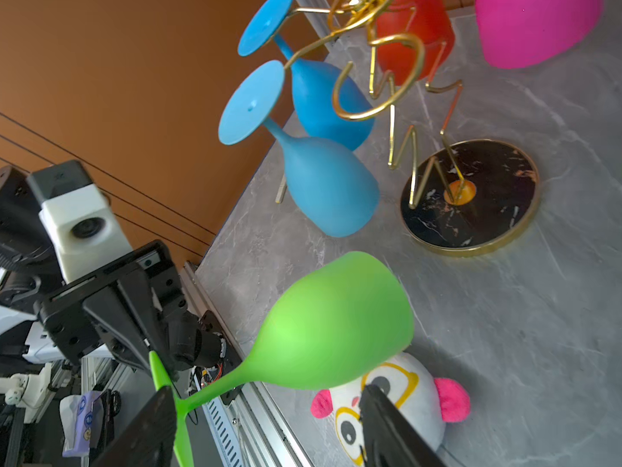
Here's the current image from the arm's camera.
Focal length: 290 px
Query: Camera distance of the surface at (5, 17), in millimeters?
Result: Around 423 millimeters.
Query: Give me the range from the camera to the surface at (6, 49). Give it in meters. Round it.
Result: Depth: 0.43 meters.
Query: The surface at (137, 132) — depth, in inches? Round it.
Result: Its depth is about 24 inches.
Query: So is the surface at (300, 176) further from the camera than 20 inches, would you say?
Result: Nope
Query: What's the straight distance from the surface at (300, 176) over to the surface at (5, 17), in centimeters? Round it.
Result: Around 61 centimeters.
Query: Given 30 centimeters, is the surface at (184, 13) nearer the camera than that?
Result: Nope
